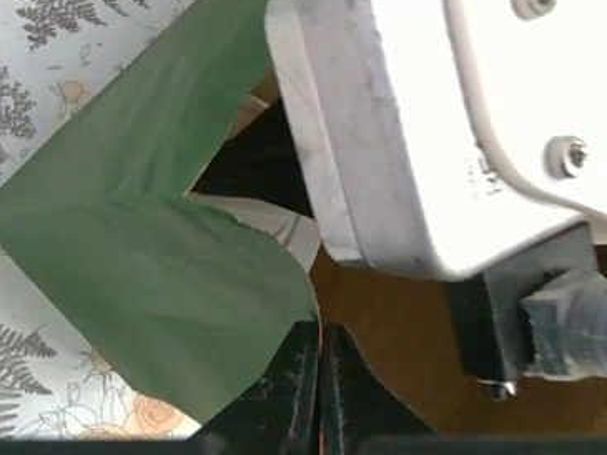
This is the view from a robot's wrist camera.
- what is distance between point (348,444) and point (466,183)
(in cm) A rough figure will do.
- approximately 3 cm
- Find the distance between point (461,122) and the camera. (in cm) A rough figure will do.
- approximately 8 cm
- i need the depth for point (416,213)
(in cm) A rough figure will do.
- approximately 8 cm
